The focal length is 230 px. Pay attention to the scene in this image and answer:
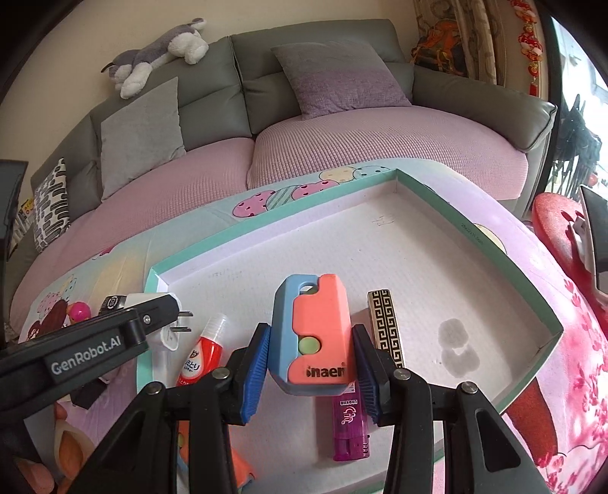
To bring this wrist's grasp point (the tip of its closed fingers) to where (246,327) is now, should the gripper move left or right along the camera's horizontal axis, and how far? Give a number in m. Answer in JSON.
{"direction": "left", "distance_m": 0.049}

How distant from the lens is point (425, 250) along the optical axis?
18.5cm

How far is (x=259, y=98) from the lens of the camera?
2.280 feet

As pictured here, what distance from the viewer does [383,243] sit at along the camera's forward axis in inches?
7.90

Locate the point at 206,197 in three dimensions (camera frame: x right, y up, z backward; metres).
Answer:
(-0.192, 0.136, -0.400)

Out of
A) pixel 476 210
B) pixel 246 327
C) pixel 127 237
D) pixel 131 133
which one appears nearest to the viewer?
pixel 246 327

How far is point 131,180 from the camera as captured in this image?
2.007 feet

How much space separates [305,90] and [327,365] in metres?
0.784

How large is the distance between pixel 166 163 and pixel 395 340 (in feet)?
2.742

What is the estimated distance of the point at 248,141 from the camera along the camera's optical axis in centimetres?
74.5

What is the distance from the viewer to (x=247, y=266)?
0.216 meters

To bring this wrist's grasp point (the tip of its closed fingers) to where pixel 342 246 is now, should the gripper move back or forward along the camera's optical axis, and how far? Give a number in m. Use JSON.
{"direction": "forward", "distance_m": 0.079}

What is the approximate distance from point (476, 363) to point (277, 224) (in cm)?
20.9

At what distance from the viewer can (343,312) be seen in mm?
116

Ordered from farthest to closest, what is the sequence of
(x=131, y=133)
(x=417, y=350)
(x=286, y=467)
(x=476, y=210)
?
(x=131, y=133) > (x=476, y=210) > (x=417, y=350) > (x=286, y=467)

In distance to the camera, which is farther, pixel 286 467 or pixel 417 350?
pixel 417 350

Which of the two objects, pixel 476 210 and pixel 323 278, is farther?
pixel 476 210

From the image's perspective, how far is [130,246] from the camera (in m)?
0.309

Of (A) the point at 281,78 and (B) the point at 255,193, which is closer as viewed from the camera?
(B) the point at 255,193

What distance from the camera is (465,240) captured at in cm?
17.0

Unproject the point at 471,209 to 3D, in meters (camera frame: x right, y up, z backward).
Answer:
(0.184, 0.066, -0.212)

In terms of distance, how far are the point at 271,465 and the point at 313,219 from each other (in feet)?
0.714

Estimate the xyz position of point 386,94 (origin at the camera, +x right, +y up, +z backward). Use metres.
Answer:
(0.268, 0.596, -0.605)

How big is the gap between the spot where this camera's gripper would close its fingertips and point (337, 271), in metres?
0.074

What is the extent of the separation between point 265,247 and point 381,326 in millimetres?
141

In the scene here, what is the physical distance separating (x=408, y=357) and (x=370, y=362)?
0.067 metres

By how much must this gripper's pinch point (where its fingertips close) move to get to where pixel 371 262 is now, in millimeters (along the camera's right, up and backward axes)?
(52, 42, -60)
